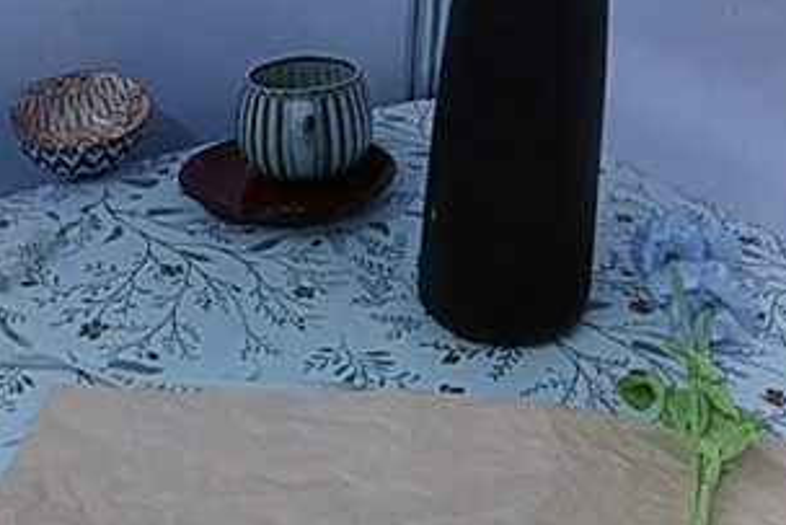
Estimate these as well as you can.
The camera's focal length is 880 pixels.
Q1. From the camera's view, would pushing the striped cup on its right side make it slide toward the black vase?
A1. no

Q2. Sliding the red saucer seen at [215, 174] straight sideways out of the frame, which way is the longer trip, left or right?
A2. right

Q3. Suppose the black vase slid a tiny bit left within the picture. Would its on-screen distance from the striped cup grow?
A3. no

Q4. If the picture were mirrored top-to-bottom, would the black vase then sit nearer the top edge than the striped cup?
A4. yes

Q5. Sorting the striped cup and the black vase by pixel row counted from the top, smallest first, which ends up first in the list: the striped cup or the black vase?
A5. the striped cup

